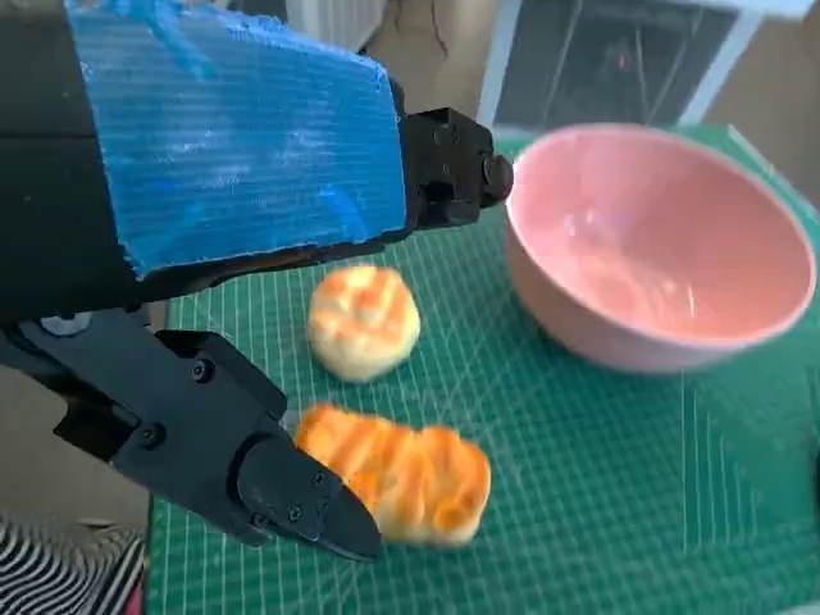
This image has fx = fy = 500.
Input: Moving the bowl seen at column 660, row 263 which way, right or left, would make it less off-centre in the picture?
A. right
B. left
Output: B
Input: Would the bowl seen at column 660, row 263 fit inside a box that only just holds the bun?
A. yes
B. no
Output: B
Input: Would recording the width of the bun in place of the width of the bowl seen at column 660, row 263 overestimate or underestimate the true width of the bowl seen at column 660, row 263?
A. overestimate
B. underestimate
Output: B
